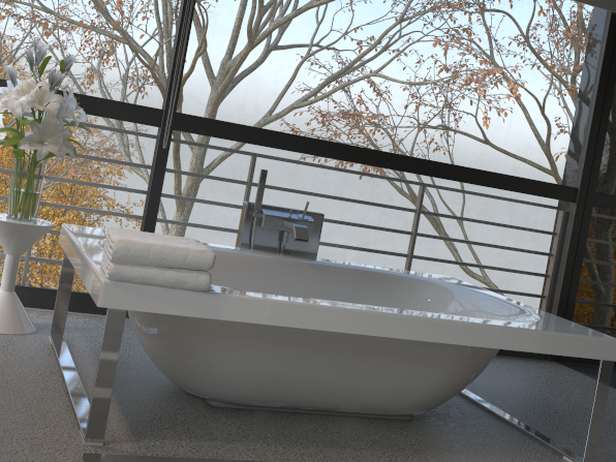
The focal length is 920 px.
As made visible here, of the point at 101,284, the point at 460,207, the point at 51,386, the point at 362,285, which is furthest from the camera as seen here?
the point at 460,207

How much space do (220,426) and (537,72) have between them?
5166 millimetres

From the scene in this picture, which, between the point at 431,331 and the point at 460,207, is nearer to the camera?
the point at 431,331

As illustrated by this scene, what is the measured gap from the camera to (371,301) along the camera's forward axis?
4.32m

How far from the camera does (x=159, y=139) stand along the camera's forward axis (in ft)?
15.3

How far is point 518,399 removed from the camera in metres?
4.48

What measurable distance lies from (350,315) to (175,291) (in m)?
0.60

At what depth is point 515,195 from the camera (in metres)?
7.41

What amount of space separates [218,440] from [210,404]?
394 mm

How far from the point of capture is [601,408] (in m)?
3.48

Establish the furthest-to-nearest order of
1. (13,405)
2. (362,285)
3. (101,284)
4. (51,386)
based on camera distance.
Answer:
(362,285), (51,386), (13,405), (101,284)

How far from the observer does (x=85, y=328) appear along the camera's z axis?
4366 millimetres

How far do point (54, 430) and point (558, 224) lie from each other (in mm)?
7578

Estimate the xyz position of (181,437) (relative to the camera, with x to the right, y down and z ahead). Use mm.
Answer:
(-412, 672, 3054)

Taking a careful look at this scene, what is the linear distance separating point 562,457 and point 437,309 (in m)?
0.92

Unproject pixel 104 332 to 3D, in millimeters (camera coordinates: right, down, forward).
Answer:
(-610, 303, 2801)

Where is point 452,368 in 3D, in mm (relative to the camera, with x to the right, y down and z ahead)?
(552, 523, 3532)

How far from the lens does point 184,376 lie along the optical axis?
336 cm

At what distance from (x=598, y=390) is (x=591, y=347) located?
0.57 feet

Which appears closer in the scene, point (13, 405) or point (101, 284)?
point (101, 284)

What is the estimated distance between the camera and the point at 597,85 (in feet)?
18.2

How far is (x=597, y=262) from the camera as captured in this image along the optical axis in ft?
17.8

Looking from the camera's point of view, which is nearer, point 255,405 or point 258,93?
point 255,405
